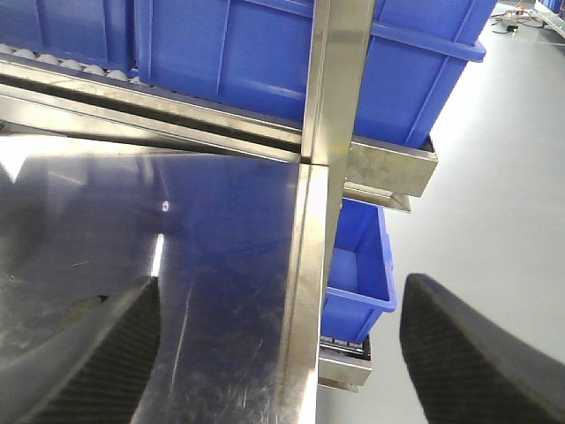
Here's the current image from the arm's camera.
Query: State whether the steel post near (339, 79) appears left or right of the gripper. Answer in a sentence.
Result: To grasp the steel post near (339, 79), the jaws have to slide right.
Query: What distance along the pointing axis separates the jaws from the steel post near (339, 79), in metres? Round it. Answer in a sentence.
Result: Measured along the approach axis, the fingertips are short of the steel post near (339, 79) by 0.43 metres.
